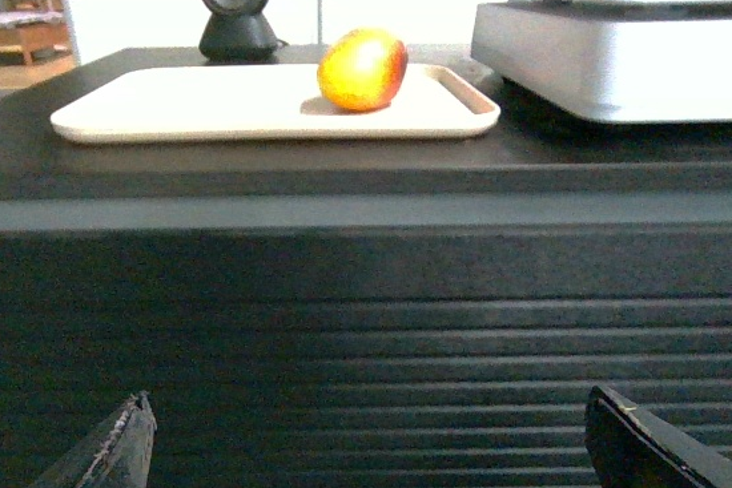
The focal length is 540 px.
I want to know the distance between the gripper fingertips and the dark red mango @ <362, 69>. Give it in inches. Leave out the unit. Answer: 13.2
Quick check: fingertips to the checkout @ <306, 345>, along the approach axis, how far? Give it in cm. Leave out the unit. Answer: 21.2
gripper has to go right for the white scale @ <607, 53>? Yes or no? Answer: Yes.
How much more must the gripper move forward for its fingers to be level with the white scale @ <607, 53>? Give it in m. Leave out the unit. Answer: 0.250
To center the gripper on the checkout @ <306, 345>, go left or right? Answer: left
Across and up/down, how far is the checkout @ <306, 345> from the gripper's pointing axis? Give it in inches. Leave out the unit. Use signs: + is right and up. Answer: -0.6, -5.6
